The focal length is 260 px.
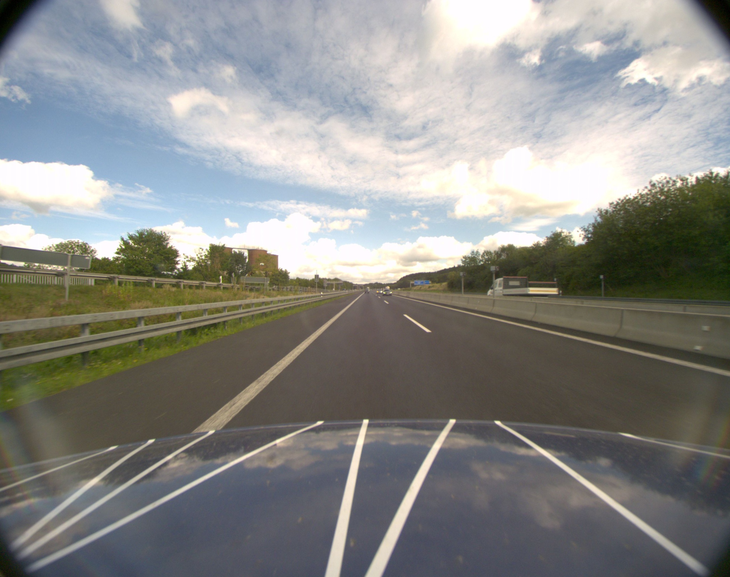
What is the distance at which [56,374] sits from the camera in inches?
219

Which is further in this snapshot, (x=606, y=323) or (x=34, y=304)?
(x=34, y=304)

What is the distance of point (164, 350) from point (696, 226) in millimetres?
36892

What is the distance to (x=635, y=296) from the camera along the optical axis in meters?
24.2

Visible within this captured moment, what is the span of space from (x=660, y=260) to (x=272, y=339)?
3461 centimetres

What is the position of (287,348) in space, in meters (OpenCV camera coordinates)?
(-2.32, 1.67, 7.53)

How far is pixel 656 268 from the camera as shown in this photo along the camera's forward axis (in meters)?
24.8

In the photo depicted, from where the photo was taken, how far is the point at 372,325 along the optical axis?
37.6 feet

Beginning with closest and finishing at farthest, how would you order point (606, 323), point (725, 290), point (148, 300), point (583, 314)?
point (606, 323)
point (583, 314)
point (148, 300)
point (725, 290)

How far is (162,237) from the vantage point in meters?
33.4

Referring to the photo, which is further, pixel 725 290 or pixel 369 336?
pixel 725 290

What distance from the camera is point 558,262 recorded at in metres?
36.4

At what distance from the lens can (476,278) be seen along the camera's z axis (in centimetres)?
6427

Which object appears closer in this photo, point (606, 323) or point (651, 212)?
point (606, 323)

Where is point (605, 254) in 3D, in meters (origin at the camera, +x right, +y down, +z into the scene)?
(24.04, -3.72, 25.79)

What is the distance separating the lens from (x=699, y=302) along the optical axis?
56.4ft

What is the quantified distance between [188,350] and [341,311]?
12.0 meters

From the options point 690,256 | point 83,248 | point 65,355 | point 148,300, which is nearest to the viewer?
point 65,355

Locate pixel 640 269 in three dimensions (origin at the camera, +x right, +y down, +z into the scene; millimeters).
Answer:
(28031, -2251, 26248)

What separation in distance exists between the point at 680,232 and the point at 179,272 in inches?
2224

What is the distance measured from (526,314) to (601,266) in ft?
88.6

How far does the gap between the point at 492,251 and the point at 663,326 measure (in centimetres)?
6067

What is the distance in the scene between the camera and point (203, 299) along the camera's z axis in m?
15.2
